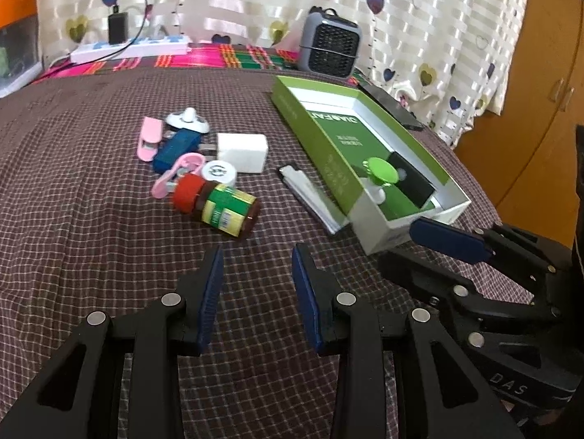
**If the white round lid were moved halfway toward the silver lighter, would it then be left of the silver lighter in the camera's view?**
Yes

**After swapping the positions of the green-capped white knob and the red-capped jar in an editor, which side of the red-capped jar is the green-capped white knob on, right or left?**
Left

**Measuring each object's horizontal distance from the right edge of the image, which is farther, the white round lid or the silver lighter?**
The white round lid

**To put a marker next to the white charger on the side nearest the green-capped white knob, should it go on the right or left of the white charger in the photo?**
Right

